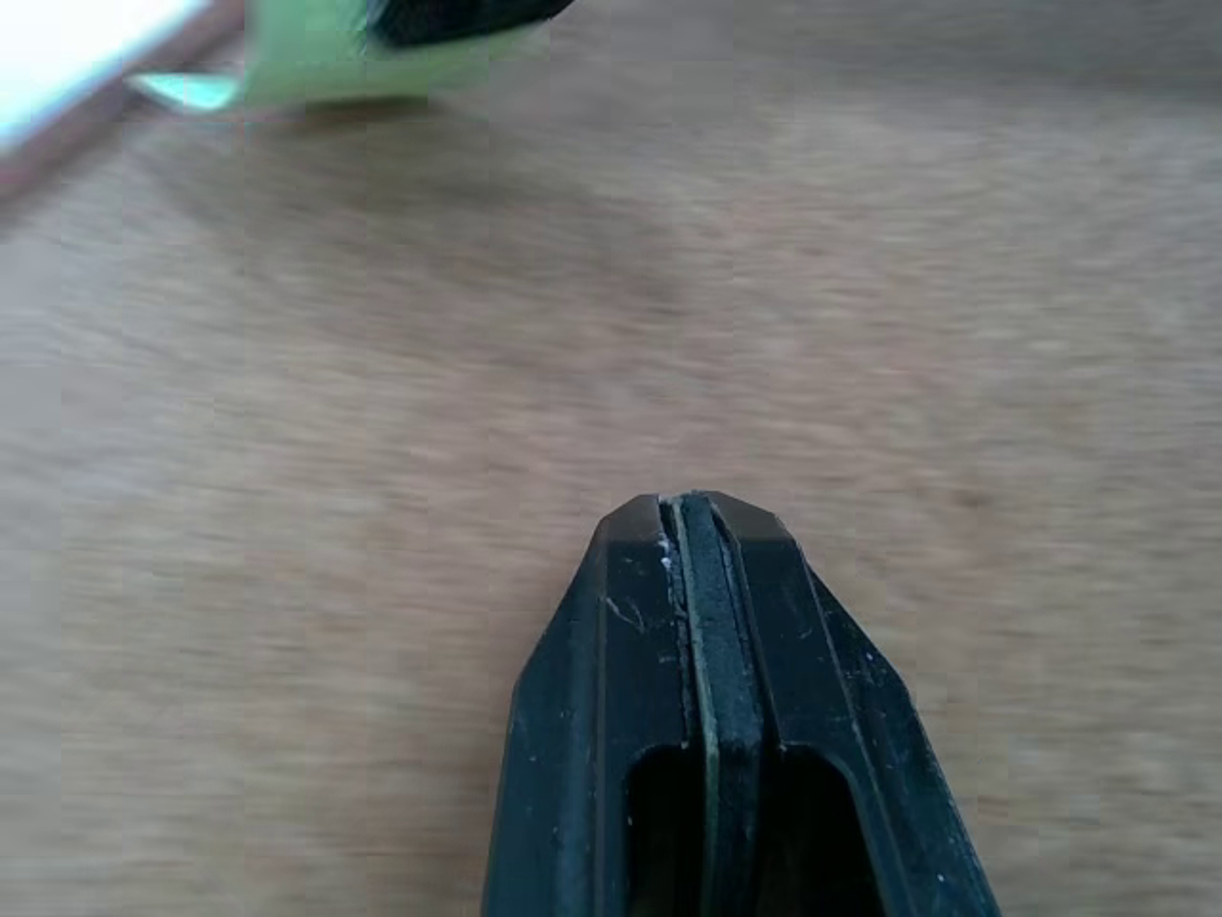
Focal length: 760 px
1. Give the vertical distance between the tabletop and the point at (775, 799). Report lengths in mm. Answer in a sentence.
Measured up from the tabletop, the point at (775, 799) is at 37 millimetres.
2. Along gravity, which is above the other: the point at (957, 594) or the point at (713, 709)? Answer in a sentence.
Of the point at (957, 594) and the point at (713, 709), the point at (713, 709) is higher.
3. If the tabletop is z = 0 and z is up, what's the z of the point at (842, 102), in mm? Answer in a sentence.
Measured up from the tabletop, the point at (842, 102) is at 0 millimetres.
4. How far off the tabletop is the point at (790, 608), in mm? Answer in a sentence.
Relative to the tabletop, the height of the point at (790, 608) is 37 millimetres.
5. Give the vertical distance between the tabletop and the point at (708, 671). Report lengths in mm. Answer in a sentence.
The point at (708, 671) is 38 millimetres above the tabletop.
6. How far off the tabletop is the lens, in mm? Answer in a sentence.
The lens's height over the tabletop is 101 millimetres.
